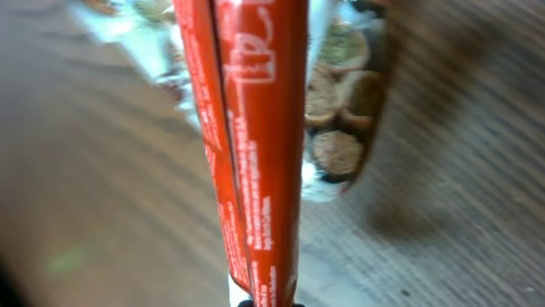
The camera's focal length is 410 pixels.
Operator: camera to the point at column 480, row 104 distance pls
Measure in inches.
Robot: Estimated at 4.6 inches.
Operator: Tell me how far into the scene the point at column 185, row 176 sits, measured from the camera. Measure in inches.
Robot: 7.2 inches, roughly.
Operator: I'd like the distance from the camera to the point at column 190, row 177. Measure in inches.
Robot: That's 7.2 inches.
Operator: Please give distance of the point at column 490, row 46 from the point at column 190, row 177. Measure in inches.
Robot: About 5.0 inches.
